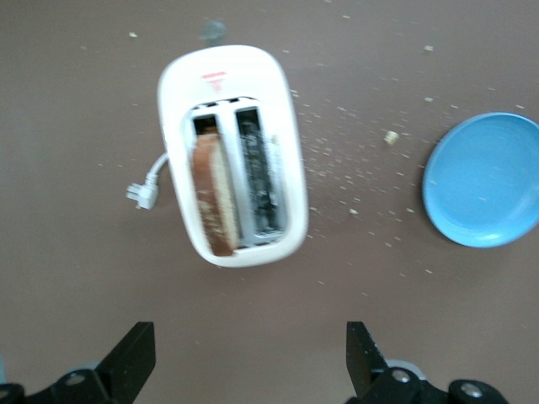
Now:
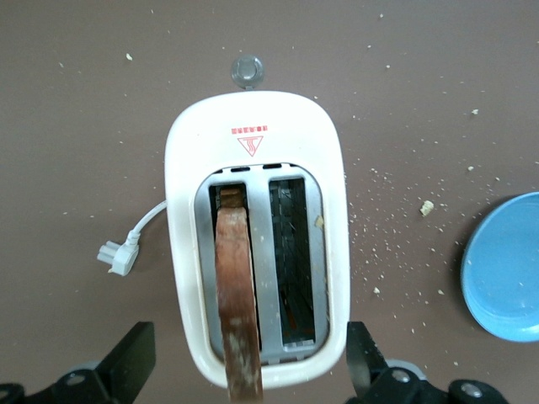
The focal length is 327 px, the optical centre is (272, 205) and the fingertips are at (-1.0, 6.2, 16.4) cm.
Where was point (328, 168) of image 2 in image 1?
[275, 98]
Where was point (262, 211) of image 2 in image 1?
[231, 135]
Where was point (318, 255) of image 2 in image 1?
[276, 164]
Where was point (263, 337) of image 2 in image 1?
[241, 228]
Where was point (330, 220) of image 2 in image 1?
[282, 136]
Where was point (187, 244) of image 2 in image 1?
[179, 162]
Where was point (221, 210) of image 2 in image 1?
[200, 135]
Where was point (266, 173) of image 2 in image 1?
[231, 106]
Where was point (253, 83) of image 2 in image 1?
[217, 41]
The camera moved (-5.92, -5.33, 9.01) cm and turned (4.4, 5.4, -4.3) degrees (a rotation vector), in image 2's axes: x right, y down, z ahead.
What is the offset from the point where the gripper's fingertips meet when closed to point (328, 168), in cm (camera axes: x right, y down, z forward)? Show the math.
Match in image 1: (275, 98)
Lens distortion: small
Corrected for the turn = (275, 98) rotated by (-4.4, -5.4, 4.3) degrees = (251, 124)
Disparity in x = 251 - 328 = -77 px
Pixels from centre = 251 - 272 = -21 px
Depth = (focal length * move right - pixels from centre * move ahead) / disparity = (327 * (-5.92) - (-21) * 9.01) / (-77) = (-1935.84 - (-189.21)) / (-77) = -1746.63 / (-77) = 22.7 cm
Right of the camera = (x - centre x) * depth / focal length = (328 - 272) * 22.7 / 327 = 3.9 cm
Down from the camera = (y - centre y) * depth / focal length = (168 - 205) * 22.7 / 327 = -2.6 cm
Offset = (right, down, depth) - fingertips = (3.9, -2.6, 22.7) - (-1.0, 6.2, 16.4) = (4.9, -8.8, 6.3) cm
Is that point where the fingertips would close? no
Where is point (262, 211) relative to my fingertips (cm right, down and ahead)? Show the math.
Match in image 1: (231, 135)
Lens distortion: small
Corrected for the turn = (231, 135) rotated by (-4.4, -5.4, 4.3) degrees = (205, 156)
Disparity in x = 205 - 262 = -57 px
Pixels from centre = 205 - 272 = -67 px
Depth = (focal length * move right - pixels from centre * move ahead) / disparity = (327 * (-5.92) - (-67) * 9.01) / (-57) = (-1935.84 - (-603.67)) / (-57) = -1332.17 / (-57) = 23.4 cm
Right of the camera = (x - centre x) * depth / focal length = (262 - 272) * 23.4 / 327 = -0.7 cm
Down from the camera = (y - centre y) * depth / focal length = (211 - 205) * 23.4 / 327 = 0.4 cm
Offset = (right, down, depth) - fingertips = (-0.7, 0.4, 23.4) - (-1.0, 6.2, 16.4) = (0.3, -5.8, 7.0) cm
Is that point where the fingertips would close? no
